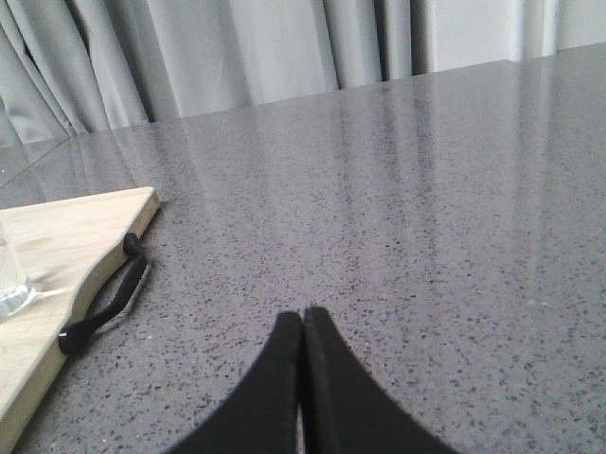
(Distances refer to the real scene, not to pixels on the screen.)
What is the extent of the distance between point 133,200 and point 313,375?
32.9cm

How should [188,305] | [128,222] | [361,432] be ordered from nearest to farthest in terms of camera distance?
[361,432], [188,305], [128,222]

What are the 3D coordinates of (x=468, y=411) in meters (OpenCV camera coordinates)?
(0.061, 0.074, 0.177)

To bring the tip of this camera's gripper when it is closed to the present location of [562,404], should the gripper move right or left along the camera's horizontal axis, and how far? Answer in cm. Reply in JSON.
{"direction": "right", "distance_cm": 9.5}

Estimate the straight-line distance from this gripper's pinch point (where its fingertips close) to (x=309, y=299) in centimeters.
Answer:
13.8

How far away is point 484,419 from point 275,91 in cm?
61.5

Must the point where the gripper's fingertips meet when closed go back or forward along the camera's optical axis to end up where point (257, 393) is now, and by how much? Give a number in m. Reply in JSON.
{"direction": "back", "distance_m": 0.040}

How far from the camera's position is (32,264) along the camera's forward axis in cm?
30.9

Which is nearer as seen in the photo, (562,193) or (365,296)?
(365,296)

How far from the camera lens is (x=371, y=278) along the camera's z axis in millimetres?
262

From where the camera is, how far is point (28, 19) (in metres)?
0.63

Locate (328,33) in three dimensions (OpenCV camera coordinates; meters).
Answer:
(0.031, -0.266, 0.675)

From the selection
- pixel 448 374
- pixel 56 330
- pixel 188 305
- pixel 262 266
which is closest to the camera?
pixel 448 374

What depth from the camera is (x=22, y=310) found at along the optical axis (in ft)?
0.85

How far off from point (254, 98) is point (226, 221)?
1.351 feet

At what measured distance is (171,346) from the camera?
0.24 m

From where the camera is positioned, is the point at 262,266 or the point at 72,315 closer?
the point at 72,315

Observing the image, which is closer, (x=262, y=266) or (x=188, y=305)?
(x=188, y=305)

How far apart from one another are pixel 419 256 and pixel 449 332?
0.216 ft

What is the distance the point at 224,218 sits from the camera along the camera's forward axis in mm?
363

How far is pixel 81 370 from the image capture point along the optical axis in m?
0.23

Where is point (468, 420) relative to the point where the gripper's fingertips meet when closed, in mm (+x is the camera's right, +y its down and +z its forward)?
(59, 44, 57)

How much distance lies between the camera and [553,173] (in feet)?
1.12

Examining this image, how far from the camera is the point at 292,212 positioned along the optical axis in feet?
1.17

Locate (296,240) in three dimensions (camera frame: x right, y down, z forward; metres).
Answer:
(-0.007, 0.016, 0.315)

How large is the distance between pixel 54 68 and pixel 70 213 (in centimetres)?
39.4

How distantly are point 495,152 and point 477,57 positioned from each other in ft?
1.21
